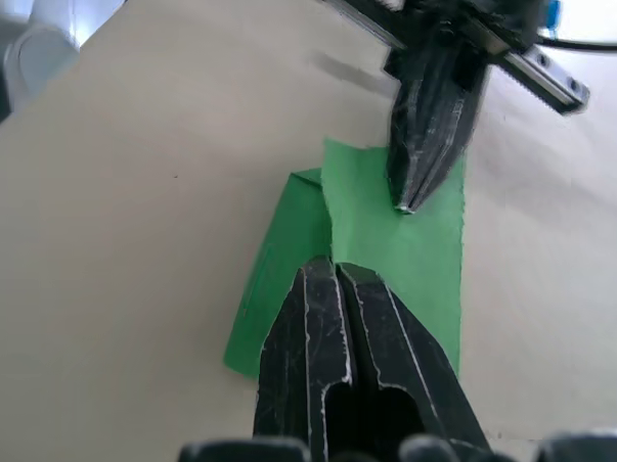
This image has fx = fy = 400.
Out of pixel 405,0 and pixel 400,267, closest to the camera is pixel 400,267.
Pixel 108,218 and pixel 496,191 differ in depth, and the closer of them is pixel 108,218.
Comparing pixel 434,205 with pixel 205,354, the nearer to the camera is pixel 205,354.
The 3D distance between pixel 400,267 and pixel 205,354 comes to 6.9 centimetres.
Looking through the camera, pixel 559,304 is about 16.8 centimetres away.
